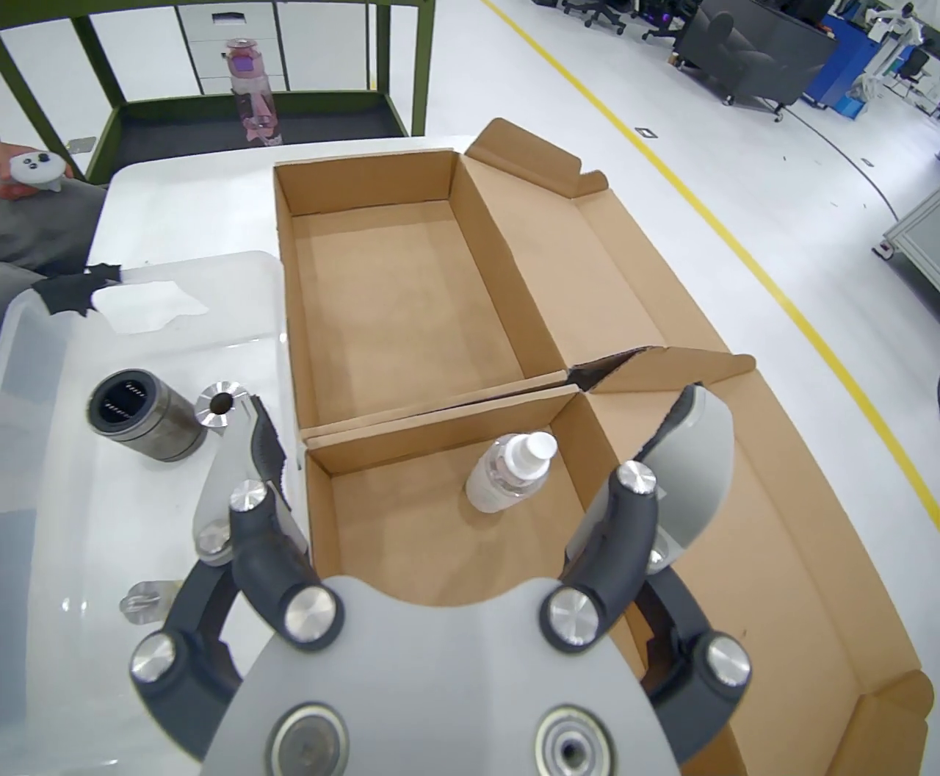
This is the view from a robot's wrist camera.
**Question:** For a two-finger grasp, how wide is the black linear bearing?
**Answer:** about 5.4 centimetres

**Question:** i need the depth for the small white bottle
**Answer:** about 20.5 centimetres

**Question:** Compute the depth of the black linear bearing in camera coordinates.
**Answer:** about 23.4 centimetres

